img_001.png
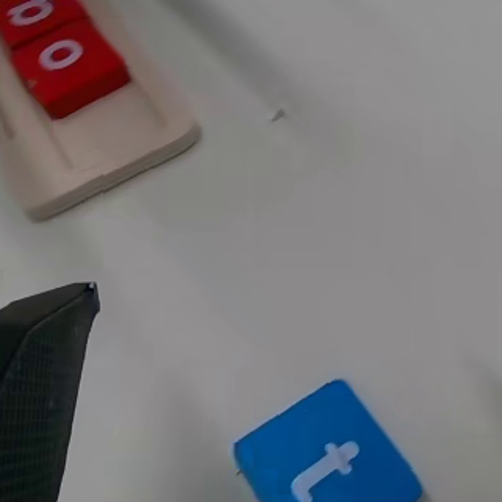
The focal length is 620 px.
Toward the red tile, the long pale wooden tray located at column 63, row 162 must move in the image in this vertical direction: up.
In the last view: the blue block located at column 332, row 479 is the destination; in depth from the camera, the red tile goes closer
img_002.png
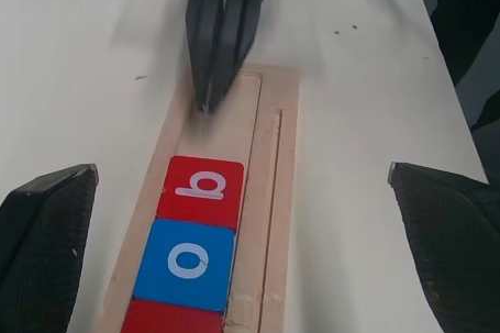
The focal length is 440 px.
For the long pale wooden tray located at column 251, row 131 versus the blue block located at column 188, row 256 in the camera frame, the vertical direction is up.
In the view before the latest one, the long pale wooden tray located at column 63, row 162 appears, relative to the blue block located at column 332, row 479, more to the left.
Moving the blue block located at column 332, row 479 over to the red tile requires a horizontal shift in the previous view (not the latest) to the left.
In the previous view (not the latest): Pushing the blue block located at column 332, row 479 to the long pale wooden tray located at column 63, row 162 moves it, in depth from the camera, farther
